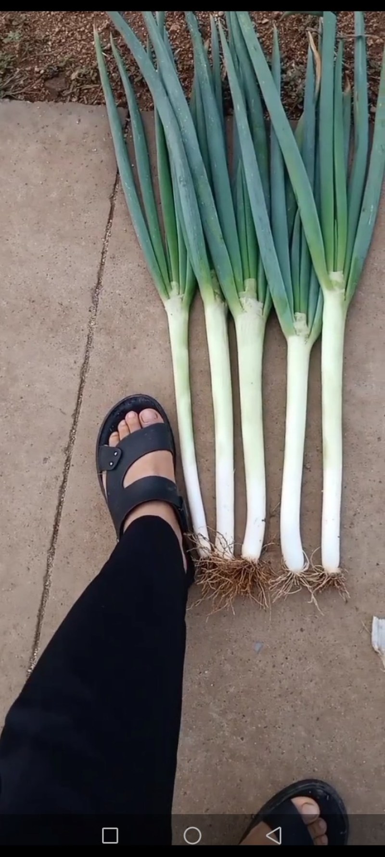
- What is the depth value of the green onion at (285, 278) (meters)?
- The depth is 1.109 m.
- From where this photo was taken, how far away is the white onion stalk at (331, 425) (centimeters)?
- I'd estimate 111.8 cm.
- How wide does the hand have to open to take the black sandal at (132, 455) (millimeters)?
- My estimate is 108 mm.
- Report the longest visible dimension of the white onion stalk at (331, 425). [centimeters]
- That's around 37.2 cm.
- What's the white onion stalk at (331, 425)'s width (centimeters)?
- 2.4 cm
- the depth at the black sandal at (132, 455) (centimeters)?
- Estimated at 115.8 cm.
